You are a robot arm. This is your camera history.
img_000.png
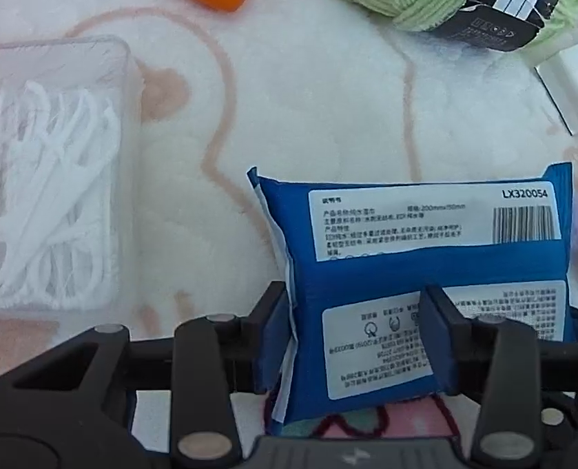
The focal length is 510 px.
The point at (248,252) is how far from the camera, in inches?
Maybe 7.0 inches.

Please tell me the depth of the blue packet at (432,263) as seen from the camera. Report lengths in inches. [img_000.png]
About 6.1 inches from the camera.

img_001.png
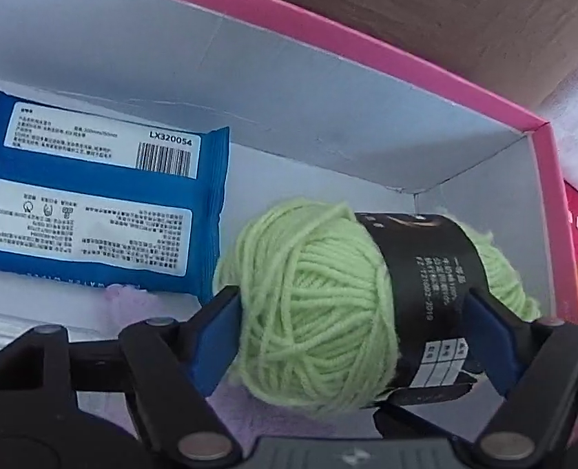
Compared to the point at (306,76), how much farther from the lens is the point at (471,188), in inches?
2.6 inches, approximately.

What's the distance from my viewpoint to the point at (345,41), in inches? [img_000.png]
Somewhere near 8.0 inches.

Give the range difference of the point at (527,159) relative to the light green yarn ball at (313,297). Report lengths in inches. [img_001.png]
3.7 inches behind.

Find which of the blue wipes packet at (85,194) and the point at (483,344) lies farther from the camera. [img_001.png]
The blue wipes packet at (85,194), by depth.

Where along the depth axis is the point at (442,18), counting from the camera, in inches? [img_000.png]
Close to 7.4 inches.

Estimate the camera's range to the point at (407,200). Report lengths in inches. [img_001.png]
It's 12.3 inches away.

